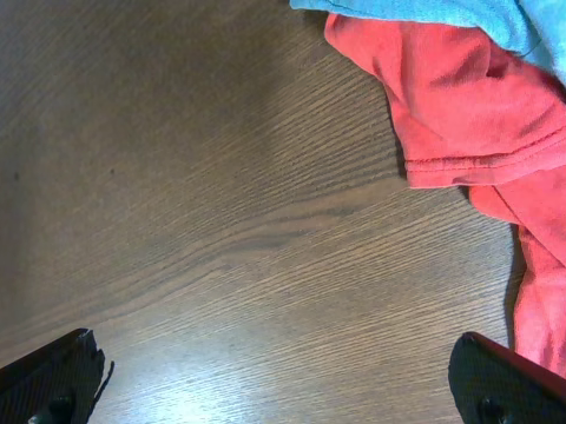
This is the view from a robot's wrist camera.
> Estimate depth: the spot at (106,80). (in m) Return JSON.
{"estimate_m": 0.264}
> How far back from the lens is the spot at (251,246)? (in m) Return JSON.
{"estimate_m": 0.258}
> Q: distance between the spot at (251,246) and the spot at (106,80)? (in m) Return JSON.
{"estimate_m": 0.155}
> From this vantage point, how far off is the spot at (203,33)? (in m) Return JSON.
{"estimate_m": 0.233}
> What depth does the camera see the spot at (254,206) at? (in m) Return JSON.
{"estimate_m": 0.250}
> Which lies at the greater depth: the spot at (85,191) or the spot at (422,323)? Return JSON.
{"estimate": "spot at (85,191)"}
